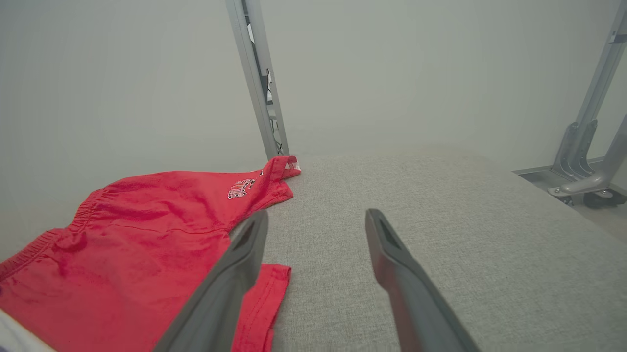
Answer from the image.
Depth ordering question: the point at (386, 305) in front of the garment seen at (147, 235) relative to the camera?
yes

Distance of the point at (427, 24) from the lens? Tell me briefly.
Roughly 588 millimeters from the viewpoint.

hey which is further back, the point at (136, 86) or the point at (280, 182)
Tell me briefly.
The point at (136, 86) is further away.

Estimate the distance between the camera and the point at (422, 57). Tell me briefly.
That's 626 millimeters.

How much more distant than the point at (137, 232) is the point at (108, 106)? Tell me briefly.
Close to 360 millimeters.

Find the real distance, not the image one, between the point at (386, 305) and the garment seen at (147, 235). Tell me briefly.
I get 246 millimeters.

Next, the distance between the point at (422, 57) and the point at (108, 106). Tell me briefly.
Looks like 839 millimeters.

